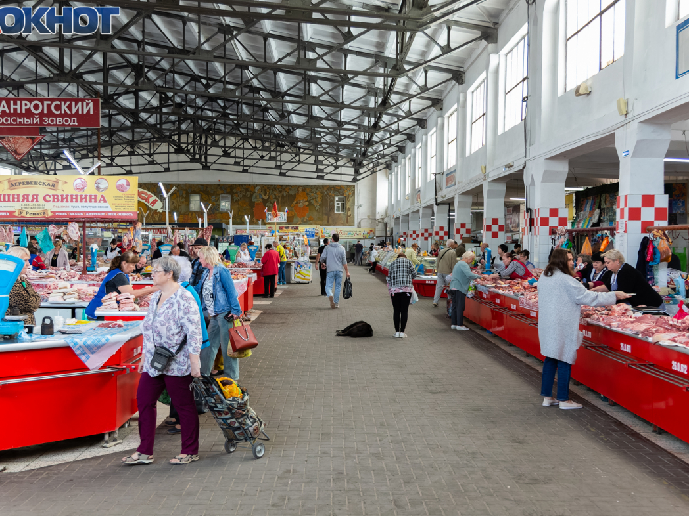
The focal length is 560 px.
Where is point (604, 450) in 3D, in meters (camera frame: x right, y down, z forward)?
(2.03, 1.51, 4.39)

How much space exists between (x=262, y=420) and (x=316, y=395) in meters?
0.98

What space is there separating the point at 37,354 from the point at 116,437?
97cm

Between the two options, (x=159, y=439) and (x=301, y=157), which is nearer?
(x=159, y=439)

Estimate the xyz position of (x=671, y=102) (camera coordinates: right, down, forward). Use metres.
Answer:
(4.15, -1.97, 7.14)

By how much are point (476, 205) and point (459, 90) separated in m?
10.4

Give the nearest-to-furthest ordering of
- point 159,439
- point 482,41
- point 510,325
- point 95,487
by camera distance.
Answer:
1. point 95,487
2. point 159,439
3. point 510,325
4. point 482,41

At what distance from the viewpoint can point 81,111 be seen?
416 inches

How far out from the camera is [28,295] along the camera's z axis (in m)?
4.50

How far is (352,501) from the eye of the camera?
136 inches

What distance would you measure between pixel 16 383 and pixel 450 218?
71.1 ft

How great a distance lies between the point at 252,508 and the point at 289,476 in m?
0.53

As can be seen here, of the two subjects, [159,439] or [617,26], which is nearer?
[159,439]

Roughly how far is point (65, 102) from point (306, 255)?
18.8 m

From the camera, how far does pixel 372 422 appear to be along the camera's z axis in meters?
5.05

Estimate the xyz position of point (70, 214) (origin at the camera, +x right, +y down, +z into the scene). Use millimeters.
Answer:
(-4627, -739, 9305)

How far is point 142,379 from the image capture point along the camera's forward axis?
3.94 metres

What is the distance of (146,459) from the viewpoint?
396 cm

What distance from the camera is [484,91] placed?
1674cm

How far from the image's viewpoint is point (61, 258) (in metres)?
14.6

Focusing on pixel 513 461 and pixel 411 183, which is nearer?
pixel 513 461

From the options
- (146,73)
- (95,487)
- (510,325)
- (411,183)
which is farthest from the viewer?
(411,183)

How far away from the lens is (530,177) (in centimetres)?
1227
